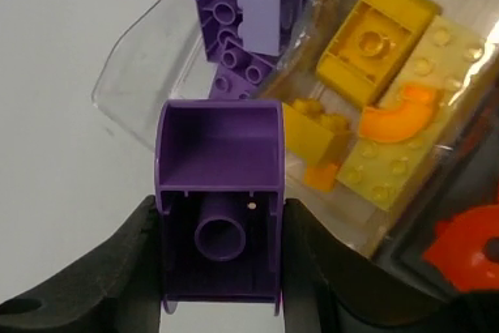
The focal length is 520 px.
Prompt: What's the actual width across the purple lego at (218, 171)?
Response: 3.2 centimetres

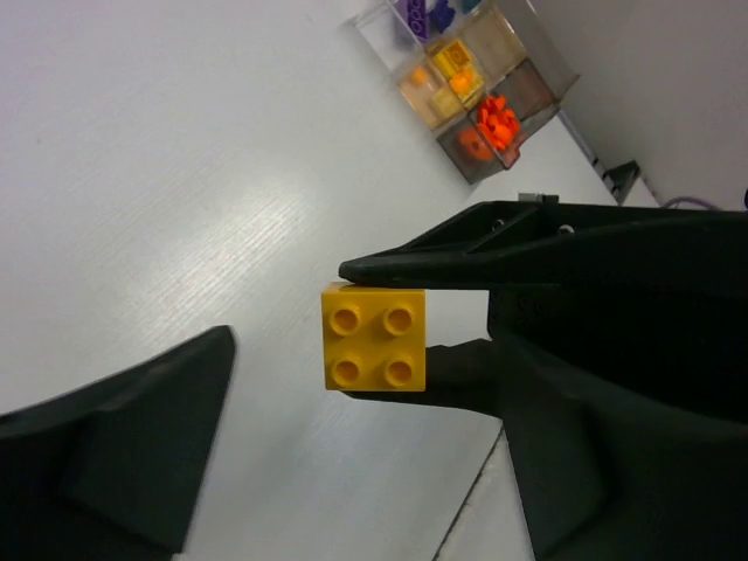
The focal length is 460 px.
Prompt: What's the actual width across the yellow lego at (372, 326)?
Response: 3.1 centimetres

